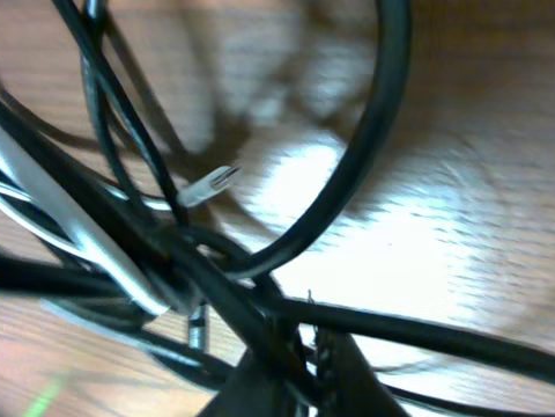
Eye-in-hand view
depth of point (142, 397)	8.9in.
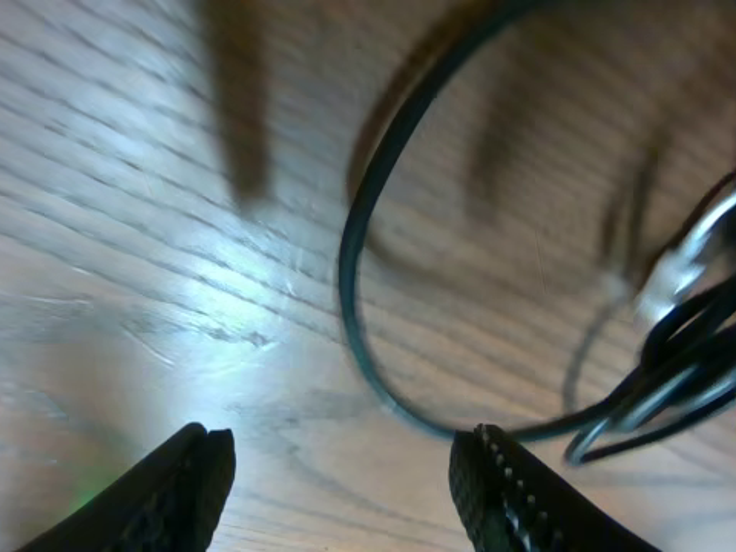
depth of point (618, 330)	6.1in.
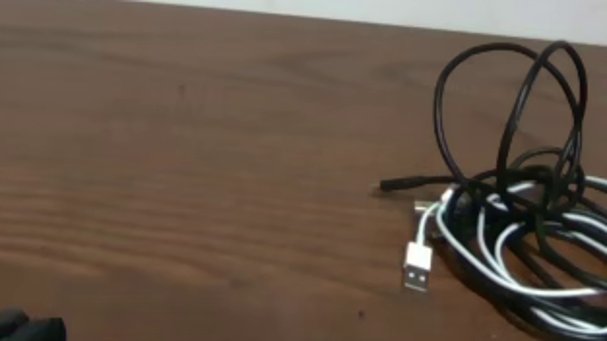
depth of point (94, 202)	14.6in.
